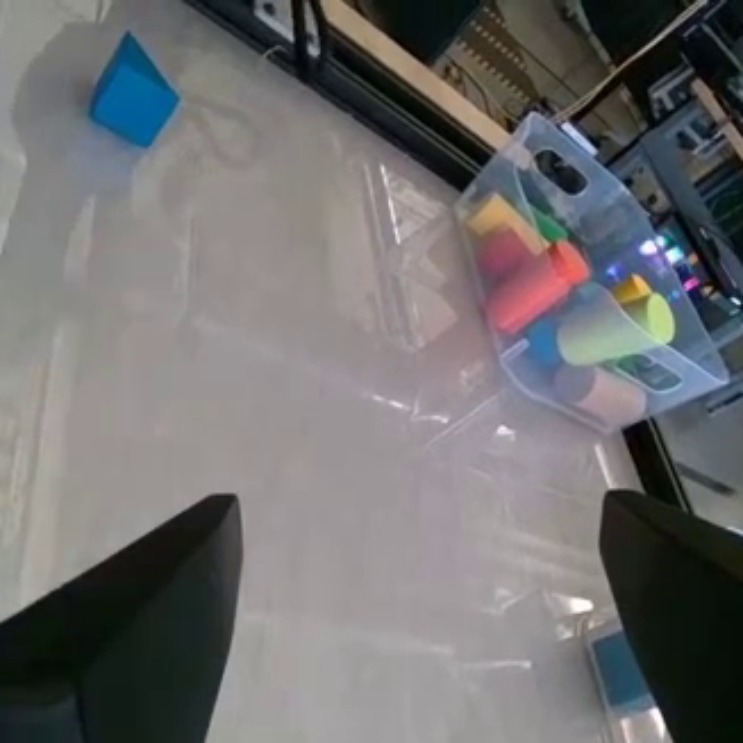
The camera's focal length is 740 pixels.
> To drag the blue block @ [135, 98] toward the centre of the photo, which way should it be pulled, right or left?
Right
> Which edge of the image, right or left, should be trimmed inward to remove the blue block @ [135, 98] while keeping the yellow block @ [494, 216]?
Left
> Leaving out the nearer of the yellow block @ [494, 216] and the blue block @ [135, 98] to the camera, is the yellow block @ [494, 216] the one left?
Yes
> Suppose a depth-based mist overlay is applied to the picture. Which of the yellow block @ [494, 216] or the blue block @ [135, 98] would be hidden more by the mist?
The yellow block
